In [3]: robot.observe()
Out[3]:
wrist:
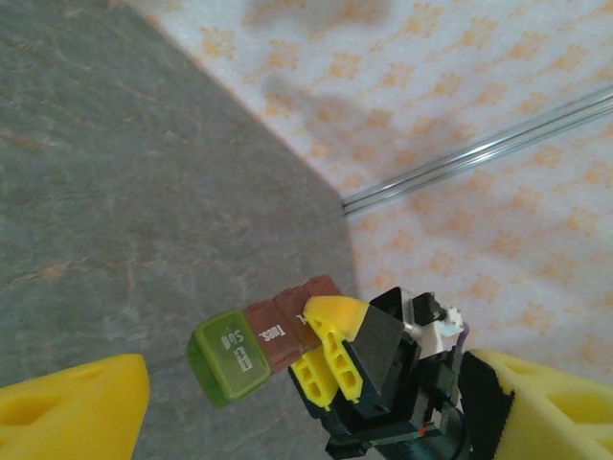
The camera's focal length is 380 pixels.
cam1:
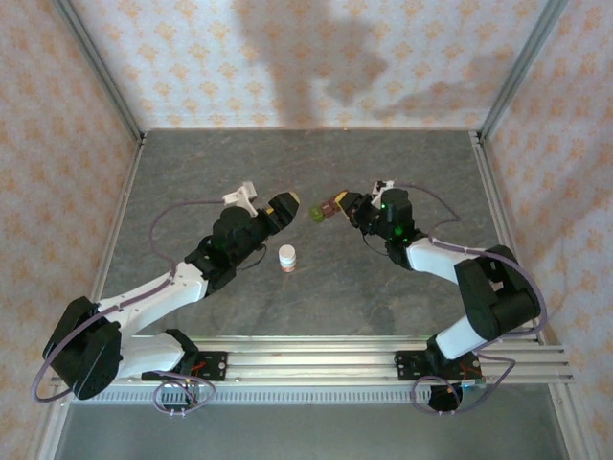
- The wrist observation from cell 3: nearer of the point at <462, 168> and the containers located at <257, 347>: the containers located at <257, 347>
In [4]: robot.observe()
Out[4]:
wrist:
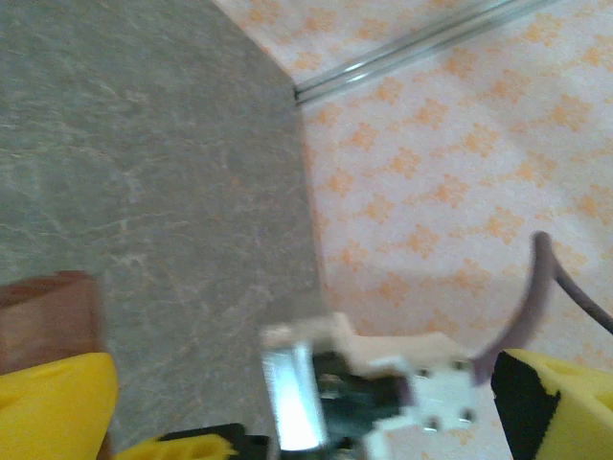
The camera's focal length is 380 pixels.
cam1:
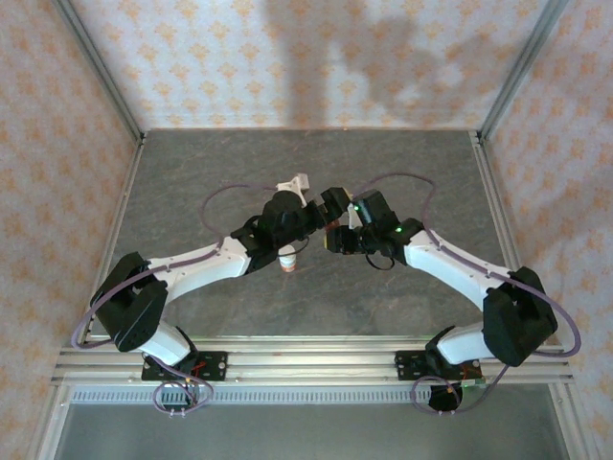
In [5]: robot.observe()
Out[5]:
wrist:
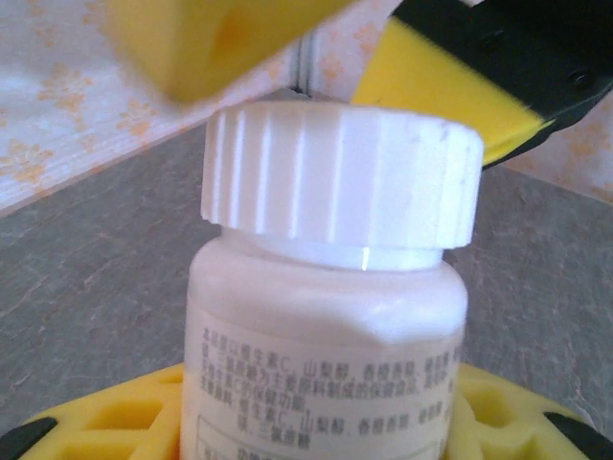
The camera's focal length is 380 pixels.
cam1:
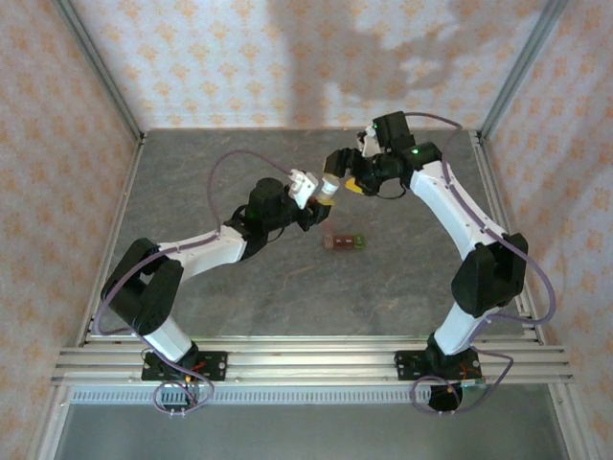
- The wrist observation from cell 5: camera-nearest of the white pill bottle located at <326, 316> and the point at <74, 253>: the white pill bottle located at <326, 316>
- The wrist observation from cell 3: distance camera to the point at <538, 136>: 726 millimeters
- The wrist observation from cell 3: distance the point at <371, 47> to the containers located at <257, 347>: 501 millimeters
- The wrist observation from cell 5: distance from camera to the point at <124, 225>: 401 millimeters
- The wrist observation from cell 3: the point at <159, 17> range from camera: 473 millimeters
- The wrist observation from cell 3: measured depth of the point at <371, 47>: 552 millimeters
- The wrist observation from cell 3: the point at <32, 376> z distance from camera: 232 millimeters
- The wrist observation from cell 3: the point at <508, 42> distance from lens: 570 millimeters
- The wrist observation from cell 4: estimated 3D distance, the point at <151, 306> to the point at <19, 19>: 234 millimeters
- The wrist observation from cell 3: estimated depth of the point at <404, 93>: 637 millimeters
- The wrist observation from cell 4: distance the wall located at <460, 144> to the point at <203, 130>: 417 millimeters
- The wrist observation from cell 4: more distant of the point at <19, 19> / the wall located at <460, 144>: the wall located at <460, 144>
